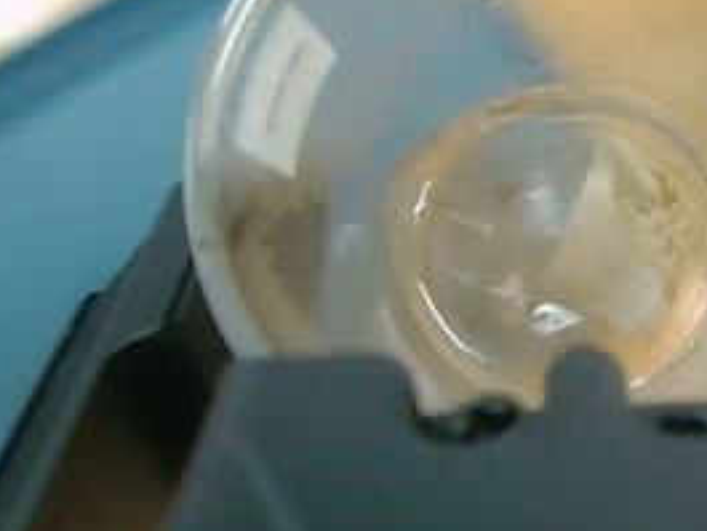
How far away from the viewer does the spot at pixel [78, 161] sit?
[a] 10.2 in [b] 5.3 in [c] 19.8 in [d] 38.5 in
[a]
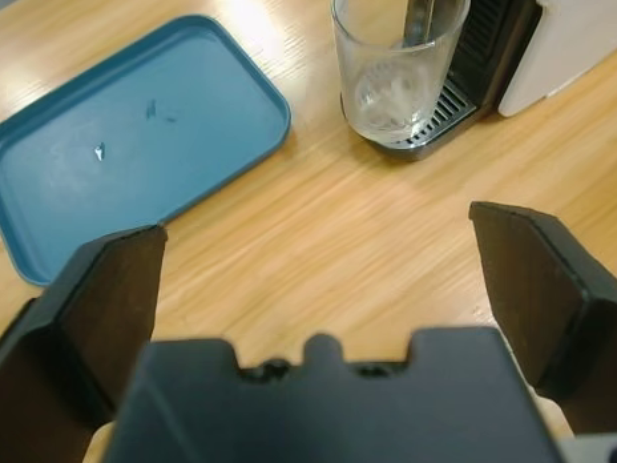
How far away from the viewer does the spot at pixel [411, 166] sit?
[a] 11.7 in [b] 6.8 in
[a]
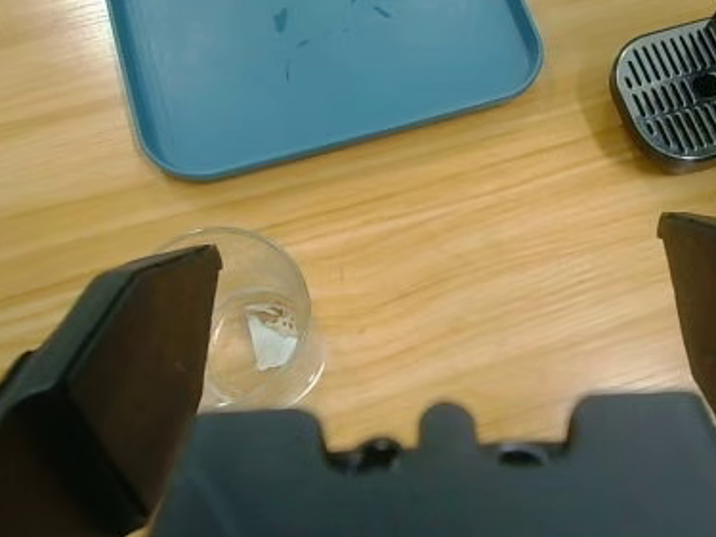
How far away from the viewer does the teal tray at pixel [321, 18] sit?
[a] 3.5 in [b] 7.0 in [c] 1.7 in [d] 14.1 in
[d]
